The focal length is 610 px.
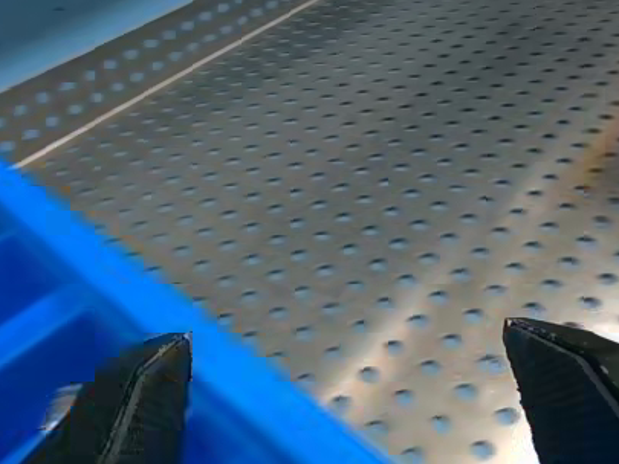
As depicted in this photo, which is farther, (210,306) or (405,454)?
(210,306)

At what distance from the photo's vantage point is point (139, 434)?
0.076 m

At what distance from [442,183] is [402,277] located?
65 millimetres

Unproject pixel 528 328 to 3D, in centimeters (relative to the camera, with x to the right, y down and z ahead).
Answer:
(3.6, 1.6, 10.1)

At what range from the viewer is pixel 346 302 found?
0.833 feet

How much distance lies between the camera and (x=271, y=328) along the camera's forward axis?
0.811 ft

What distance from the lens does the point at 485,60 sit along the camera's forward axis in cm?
38.3

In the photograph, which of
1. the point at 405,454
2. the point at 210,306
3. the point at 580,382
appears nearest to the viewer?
the point at 580,382

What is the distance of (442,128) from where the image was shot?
0.334m

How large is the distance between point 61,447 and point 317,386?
0.536 ft

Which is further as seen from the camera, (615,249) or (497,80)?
(497,80)

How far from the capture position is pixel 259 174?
32.0 cm

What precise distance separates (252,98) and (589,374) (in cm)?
32.1

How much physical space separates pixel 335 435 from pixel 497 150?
8.74 inches

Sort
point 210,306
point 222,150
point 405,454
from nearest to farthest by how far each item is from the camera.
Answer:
1. point 405,454
2. point 210,306
3. point 222,150

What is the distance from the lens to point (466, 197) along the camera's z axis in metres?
0.293

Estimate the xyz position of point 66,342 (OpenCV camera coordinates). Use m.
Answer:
(-0.082, 0.037, 0.198)

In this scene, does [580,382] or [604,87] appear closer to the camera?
[580,382]

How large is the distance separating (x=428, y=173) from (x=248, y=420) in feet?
0.654

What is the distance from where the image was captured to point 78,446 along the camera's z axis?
0.068 m

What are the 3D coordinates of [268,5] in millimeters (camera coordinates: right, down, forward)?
(-31, -168, 453)

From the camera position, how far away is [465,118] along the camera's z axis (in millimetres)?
340

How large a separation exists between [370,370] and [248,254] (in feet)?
0.272
